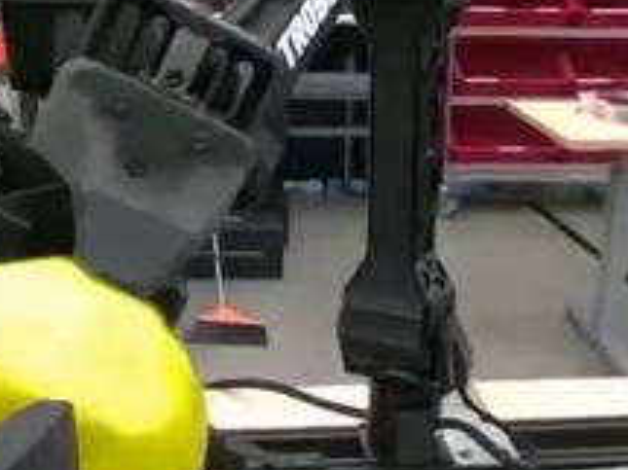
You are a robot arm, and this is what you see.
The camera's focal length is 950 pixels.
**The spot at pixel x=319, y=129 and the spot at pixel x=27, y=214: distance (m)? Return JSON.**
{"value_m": 3.895}

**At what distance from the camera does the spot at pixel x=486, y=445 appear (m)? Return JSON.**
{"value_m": 0.712}

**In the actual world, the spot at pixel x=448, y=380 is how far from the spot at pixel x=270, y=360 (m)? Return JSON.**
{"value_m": 2.208}

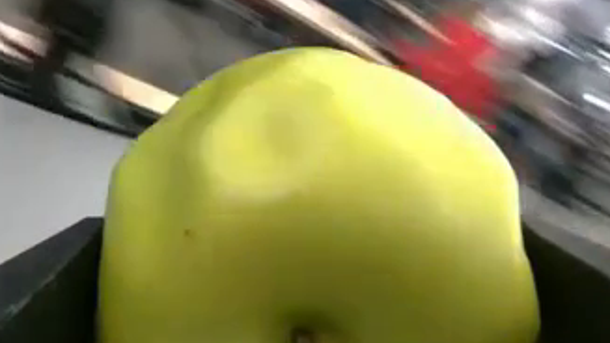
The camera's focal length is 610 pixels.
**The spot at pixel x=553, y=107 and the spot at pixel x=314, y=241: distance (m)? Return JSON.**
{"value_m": 3.857}

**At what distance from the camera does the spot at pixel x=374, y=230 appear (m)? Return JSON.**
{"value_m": 0.077}

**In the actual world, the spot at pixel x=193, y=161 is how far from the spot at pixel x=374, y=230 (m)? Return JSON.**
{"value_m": 0.026}

